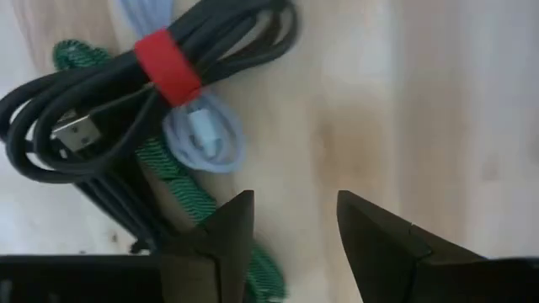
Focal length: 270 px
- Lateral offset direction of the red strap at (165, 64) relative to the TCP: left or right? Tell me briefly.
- The red strap at (165, 64)? left.
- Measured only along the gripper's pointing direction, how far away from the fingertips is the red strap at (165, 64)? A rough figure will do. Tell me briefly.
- Around 7 mm to go.
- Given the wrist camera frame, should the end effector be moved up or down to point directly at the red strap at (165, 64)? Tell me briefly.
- Up, in the image.
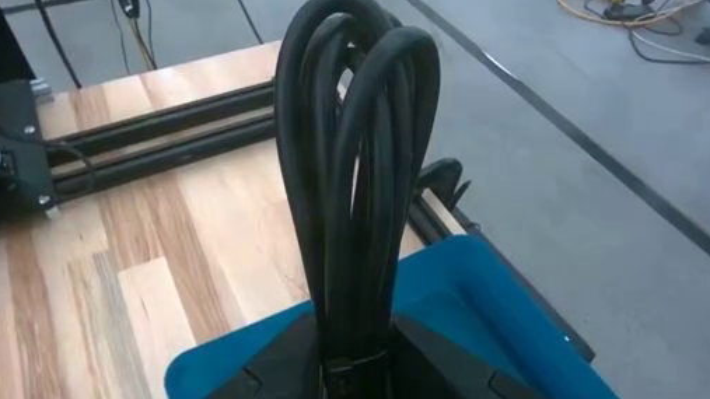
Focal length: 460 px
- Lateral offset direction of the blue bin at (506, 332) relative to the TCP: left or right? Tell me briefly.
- The blue bin at (506, 332)? right.
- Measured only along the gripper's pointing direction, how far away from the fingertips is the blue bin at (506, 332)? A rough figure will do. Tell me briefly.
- Around 224 mm to go.
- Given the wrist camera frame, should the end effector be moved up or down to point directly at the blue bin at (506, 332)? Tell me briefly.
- Down, in the image.
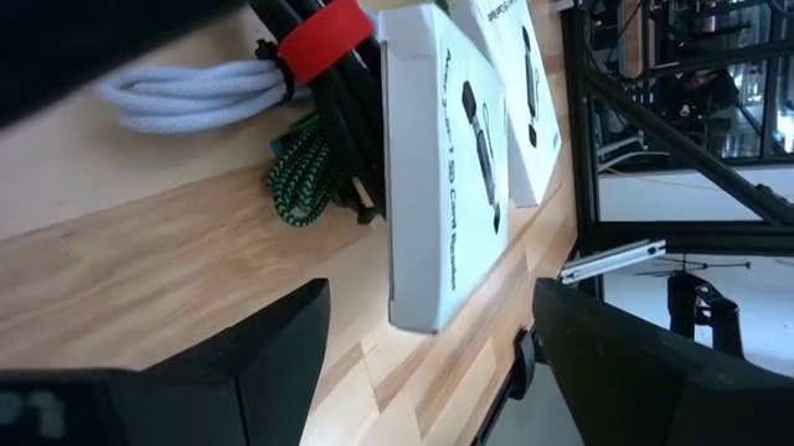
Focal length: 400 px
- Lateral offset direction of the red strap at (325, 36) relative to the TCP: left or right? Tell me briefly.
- The red strap at (325, 36)? left.
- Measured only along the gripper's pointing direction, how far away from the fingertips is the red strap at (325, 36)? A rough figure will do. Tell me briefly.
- Around 35 mm to go.
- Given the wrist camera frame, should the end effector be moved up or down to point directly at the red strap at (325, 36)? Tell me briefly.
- Up, in the image.
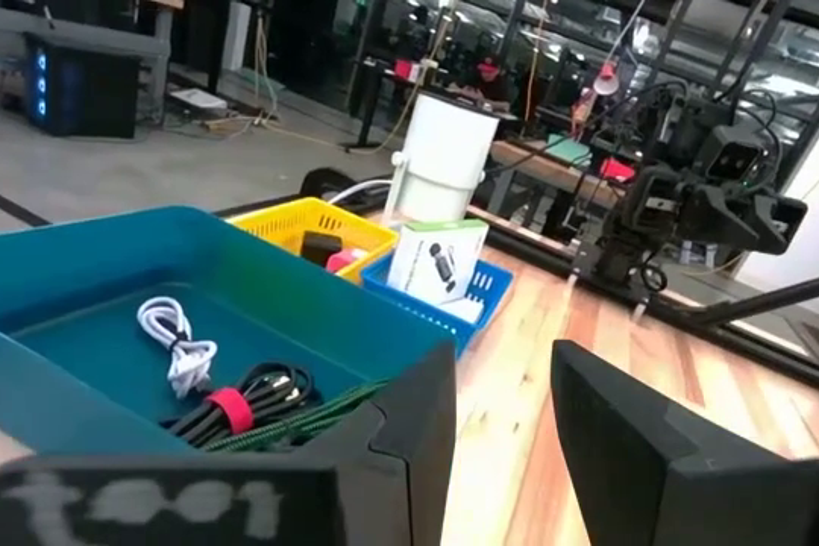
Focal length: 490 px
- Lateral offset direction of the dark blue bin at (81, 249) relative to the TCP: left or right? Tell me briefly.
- The dark blue bin at (81, 249)? left.
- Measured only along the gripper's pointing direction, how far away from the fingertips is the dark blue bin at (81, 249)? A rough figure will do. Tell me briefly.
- Around 217 mm to go.
